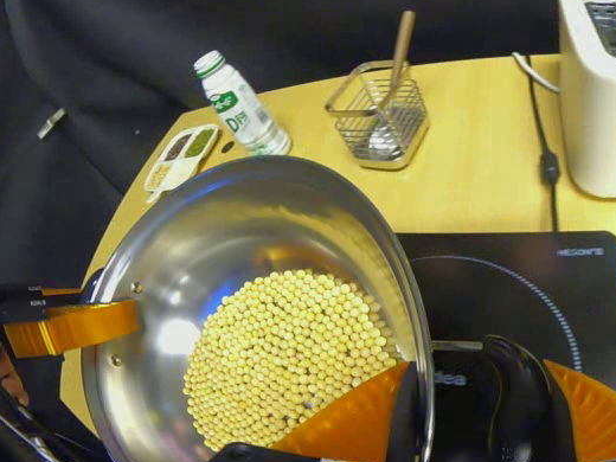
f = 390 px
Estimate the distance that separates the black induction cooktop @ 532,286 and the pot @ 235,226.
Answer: 21.2 cm
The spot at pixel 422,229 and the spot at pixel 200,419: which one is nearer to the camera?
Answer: the spot at pixel 200,419
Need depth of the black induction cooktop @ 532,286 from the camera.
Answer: 22.8 cm
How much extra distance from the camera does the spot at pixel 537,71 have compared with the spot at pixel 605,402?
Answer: 33.6 cm
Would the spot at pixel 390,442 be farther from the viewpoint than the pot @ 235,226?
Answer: no
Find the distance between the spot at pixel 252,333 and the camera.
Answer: 24.6 cm
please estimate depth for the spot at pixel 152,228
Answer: 26.8 cm
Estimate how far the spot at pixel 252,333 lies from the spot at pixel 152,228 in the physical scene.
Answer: 11.0 cm
